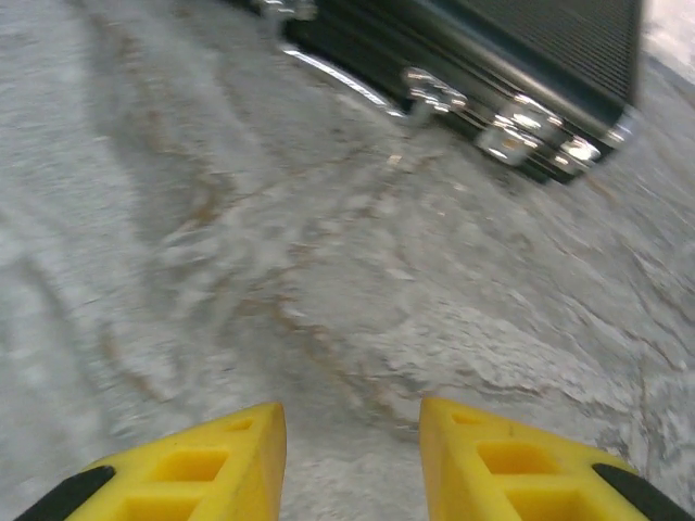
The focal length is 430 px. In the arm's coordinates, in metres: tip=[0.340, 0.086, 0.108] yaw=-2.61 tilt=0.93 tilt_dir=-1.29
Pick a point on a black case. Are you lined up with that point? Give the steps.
Black case: at (521, 65)
Where the gripper would land if lowered straight down: (283, 442)
Gap right in the image ≈ 0.097 m
Gap up in the image ≈ 0.168 m
Image right, in the arm's axes = (cos(yaw), sin(yaw)) = (cos(-2.61), sin(-2.61)) = (-0.862, -0.507)
Image up, in the arm's axes = (-sin(yaw), cos(yaw)) = (0.507, -0.862)
Move = gap right × image right + gap up × image up = 0.097 × (-0.862, -0.507) + 0.168 × (0.507, -0.862) = (0.002, -0.194) m
Target = tip + move = (0.340, 0.086) + (0.002, -0.194) = (0.342, -0.108) m
Length of the move = √(0.002² + (-0.194)²) = 0.194 m
Lined up (within 0.02 m)? 0.194 ≥ 0.02, so no
